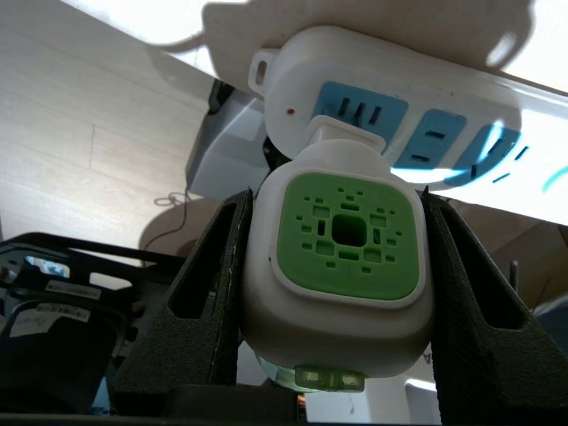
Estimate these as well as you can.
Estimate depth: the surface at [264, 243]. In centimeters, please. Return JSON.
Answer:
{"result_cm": 9.1}
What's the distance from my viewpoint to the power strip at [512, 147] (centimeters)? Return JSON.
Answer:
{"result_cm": 17.0}
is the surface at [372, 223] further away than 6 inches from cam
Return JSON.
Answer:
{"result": false}
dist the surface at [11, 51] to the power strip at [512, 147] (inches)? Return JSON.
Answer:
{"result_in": 48.8}
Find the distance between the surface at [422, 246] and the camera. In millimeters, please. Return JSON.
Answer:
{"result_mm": 91}
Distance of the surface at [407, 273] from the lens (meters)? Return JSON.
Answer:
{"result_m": 0.087}
